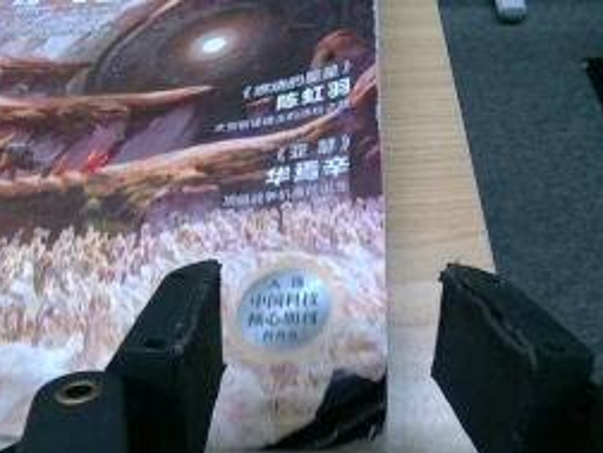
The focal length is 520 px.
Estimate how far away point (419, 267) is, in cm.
15.1
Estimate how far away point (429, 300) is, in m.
0.144
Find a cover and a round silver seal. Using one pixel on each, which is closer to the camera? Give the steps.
Cover: pixel (135, 137), depth ≈ 18.1 cm
Round silver seal: pixel (283, 307), depth ≈ 13.0 cm
Compare the depths: 13.0 < 18.1
Answer: round silver seal
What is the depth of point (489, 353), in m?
0.080
